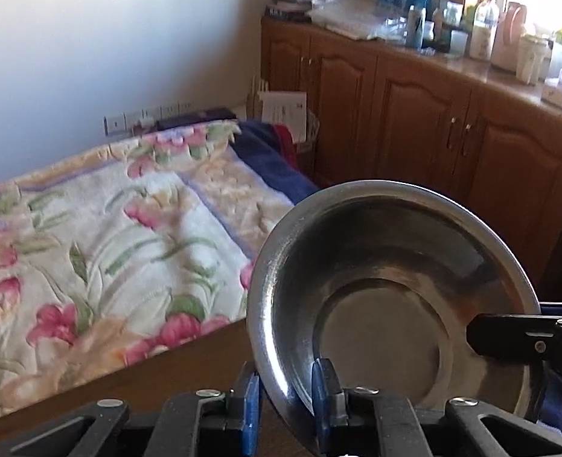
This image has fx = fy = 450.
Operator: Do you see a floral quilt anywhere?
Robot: yes
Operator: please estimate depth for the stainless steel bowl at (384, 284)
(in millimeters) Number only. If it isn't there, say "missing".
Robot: 209
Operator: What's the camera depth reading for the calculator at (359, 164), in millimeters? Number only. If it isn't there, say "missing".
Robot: missing
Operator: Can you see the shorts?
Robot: no
